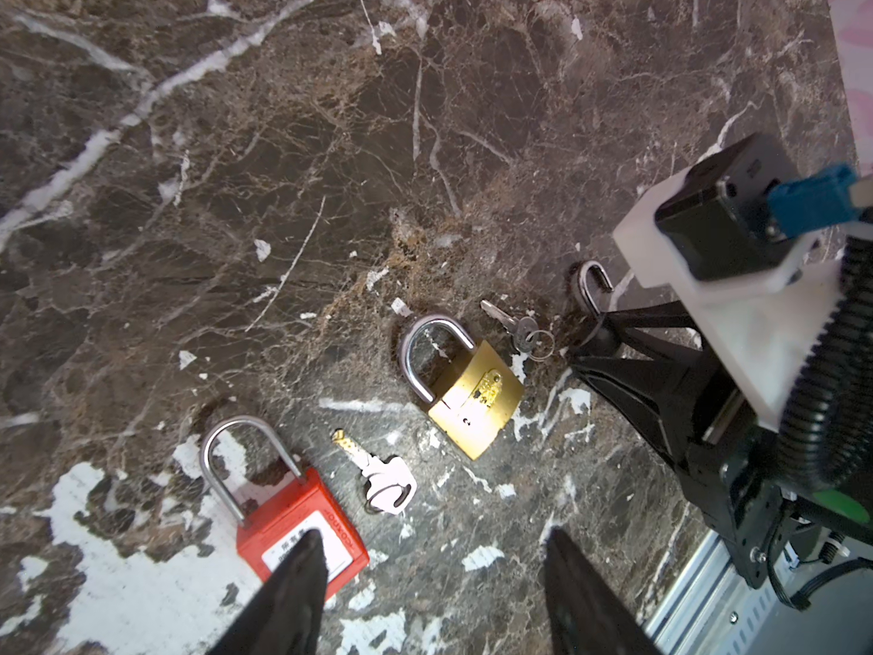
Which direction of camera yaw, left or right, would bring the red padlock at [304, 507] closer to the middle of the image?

Left

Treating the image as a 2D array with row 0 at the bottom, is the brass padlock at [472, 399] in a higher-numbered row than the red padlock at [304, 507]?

Yes

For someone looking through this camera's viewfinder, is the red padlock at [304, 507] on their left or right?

Left

